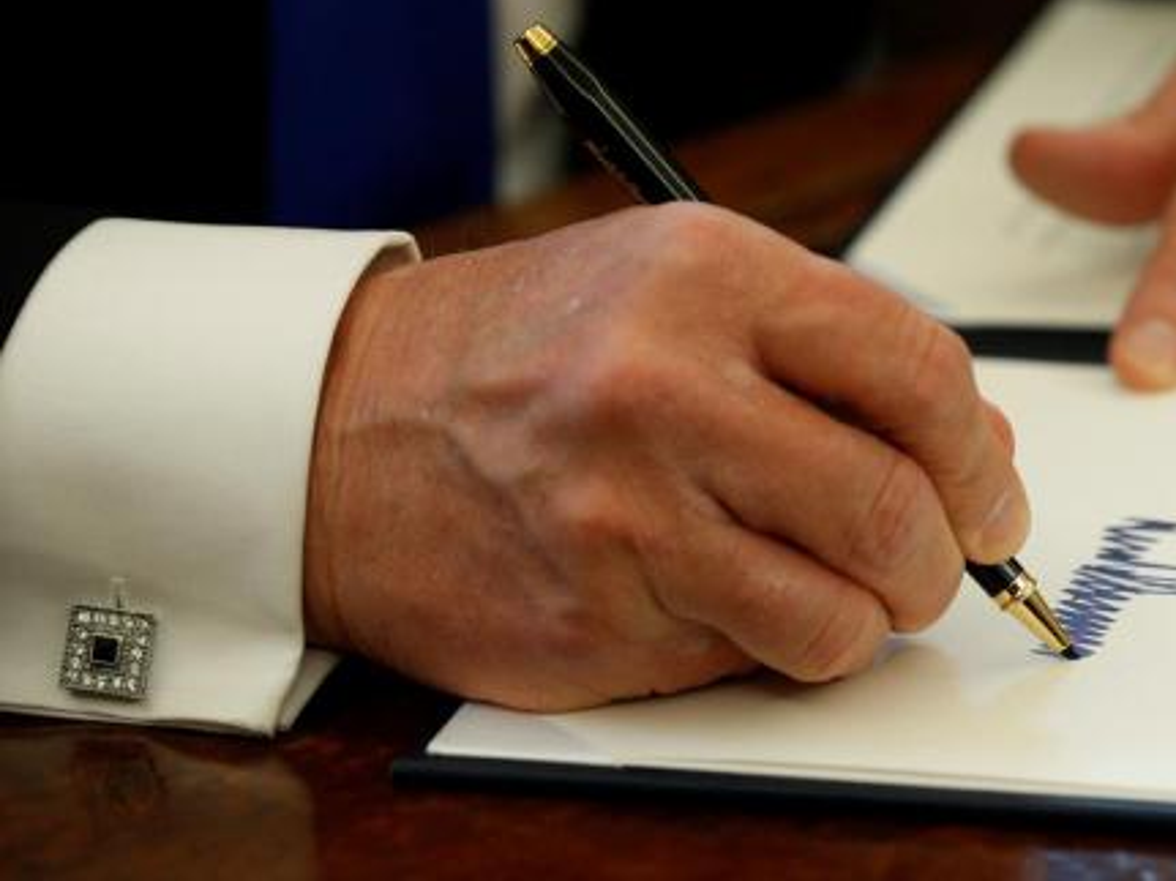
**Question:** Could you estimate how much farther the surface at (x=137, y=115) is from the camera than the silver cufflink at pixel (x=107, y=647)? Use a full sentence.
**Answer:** Measured from the camera, the surface at (x=137, y=115) sits behind the silver cufflink at pixel (x=107, y=647) by 15 cm.

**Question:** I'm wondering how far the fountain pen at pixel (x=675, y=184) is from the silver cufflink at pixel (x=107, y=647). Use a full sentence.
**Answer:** Between the silver cufflink at pixel (x=107, y=647) and the fountain pen at pixel (x=675, y=184), the distance is 11 cm.

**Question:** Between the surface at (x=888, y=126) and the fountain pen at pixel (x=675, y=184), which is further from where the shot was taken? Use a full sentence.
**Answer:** Of the fountain pen at pixel (x=675, y=184) and the surface at (x=888, y=126), the one sitting further away is the surface at (x=888, y=126).

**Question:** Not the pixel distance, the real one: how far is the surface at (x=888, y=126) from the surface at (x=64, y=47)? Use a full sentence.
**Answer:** From the surface at (x=888, y=126) to the surface at (x=64, y=47) it is 21 cm.

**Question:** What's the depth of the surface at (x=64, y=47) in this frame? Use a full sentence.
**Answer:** Seen from the camera, the surface at (x=64, y=47) lies at a depth of 68 cm.

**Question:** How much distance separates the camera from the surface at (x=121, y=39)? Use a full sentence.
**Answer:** The camera is separated from the surface at (x=121, y=39) by 68 cm.

